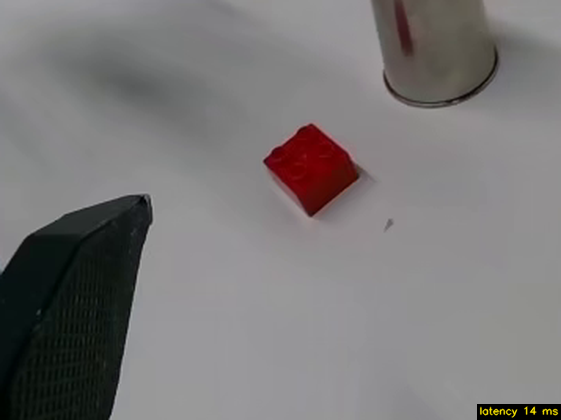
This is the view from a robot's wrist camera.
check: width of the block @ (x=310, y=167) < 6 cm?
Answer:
Yes
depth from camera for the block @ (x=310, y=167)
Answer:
Approx. 27.3 cm
